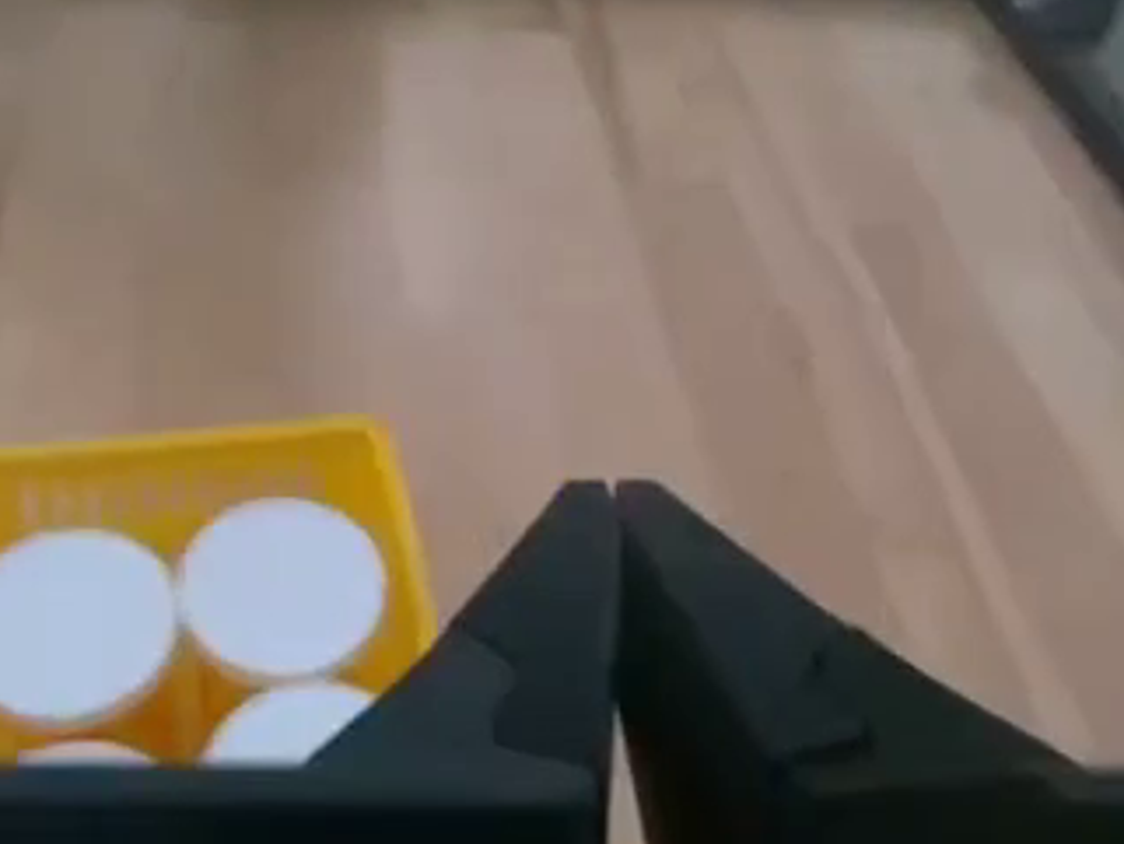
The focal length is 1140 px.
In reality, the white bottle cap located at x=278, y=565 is 4 centimetres wide.
